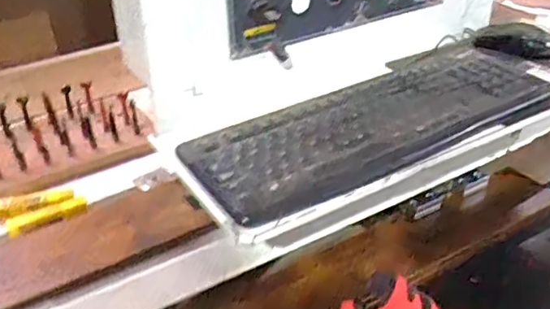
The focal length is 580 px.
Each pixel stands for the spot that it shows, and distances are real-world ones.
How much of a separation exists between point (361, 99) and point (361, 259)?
0.696 feet

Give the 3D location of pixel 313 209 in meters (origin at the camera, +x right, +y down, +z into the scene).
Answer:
(0.036, 0.051, 0.548)

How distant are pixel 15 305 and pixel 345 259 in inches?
15.42

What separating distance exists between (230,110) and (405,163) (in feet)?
0.81

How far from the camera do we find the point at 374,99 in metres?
0.68

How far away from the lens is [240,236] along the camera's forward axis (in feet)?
1.70

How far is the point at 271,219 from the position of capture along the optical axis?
544 millimetres

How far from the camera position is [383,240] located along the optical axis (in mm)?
774

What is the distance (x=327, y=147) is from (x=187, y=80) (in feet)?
0.68

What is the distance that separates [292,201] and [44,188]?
0.36m

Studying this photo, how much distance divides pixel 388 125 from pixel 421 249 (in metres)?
0.24

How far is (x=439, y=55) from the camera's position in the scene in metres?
0.79

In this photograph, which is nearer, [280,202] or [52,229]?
[280,202]

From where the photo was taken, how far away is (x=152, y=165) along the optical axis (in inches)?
29.35

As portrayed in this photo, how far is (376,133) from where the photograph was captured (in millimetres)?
620

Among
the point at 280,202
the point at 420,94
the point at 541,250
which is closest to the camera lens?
the point at 280,202

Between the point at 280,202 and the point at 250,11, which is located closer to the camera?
the point at 280,202

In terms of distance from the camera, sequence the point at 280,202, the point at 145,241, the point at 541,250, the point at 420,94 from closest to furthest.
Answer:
1. the point at 280,202
2. the point at 145,241
3. the point at 420,94
4. the point at 541,250

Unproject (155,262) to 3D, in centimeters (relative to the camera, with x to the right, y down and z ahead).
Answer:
(-12.4, 11.1, 59.9)

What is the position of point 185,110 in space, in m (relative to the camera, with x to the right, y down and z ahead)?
(-0.112, -0.056, 0.723)

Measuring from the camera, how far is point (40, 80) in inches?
40.23

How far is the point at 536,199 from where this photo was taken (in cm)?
84.3

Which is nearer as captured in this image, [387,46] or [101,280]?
[101,280]
